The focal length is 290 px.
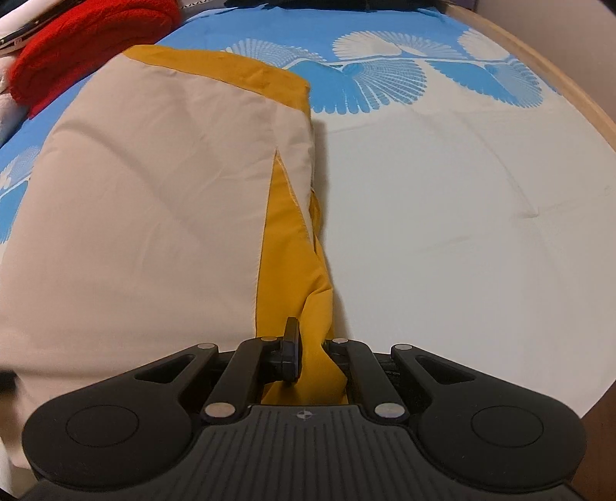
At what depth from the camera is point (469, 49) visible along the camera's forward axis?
421 mm

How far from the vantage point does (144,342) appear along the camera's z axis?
160 millimetres

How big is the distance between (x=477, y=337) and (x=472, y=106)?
1.065 ft

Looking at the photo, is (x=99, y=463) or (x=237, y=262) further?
(x=237, y=262)

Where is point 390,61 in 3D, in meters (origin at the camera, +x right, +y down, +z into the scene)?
(0.139, -0.332, 0.382)

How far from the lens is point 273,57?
15.95 inches

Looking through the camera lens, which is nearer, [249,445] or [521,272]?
[249,445]

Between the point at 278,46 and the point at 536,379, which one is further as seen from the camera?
the point at 278,46

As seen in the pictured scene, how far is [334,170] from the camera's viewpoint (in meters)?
0.267

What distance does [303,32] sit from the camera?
46.6 centimetres

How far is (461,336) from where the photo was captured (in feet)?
0.621

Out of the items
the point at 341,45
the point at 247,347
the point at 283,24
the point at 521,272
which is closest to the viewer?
the point at 247,347

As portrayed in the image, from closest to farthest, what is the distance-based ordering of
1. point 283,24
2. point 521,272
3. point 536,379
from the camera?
point 536,379
point 521,272
point 283,24

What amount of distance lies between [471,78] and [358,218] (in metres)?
0.381

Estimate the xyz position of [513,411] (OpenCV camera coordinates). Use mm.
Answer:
(49, 35, 48)

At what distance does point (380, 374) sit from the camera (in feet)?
0.245

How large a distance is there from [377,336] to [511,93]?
0.479 metres

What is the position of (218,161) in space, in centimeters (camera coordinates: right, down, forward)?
(-6.6, -7.5, 20.0)

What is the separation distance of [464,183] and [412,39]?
0.428m

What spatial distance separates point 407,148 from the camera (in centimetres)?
27.8

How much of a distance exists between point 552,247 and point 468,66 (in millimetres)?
384

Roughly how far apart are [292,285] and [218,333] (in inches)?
2.11

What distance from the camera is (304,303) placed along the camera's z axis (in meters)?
0.162
